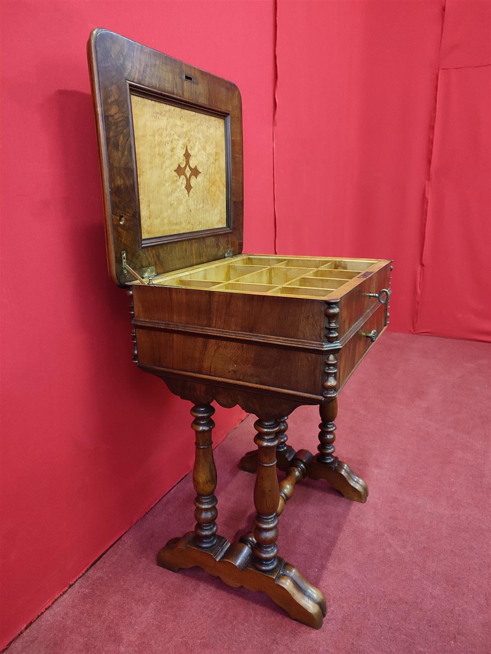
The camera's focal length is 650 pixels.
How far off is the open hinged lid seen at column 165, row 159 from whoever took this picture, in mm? 1388 millimeters
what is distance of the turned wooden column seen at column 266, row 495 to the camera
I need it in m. 1.377 meters
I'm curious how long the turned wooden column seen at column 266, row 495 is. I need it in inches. 12.5 inches
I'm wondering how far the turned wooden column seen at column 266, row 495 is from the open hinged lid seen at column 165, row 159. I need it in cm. 74.3 centimeters
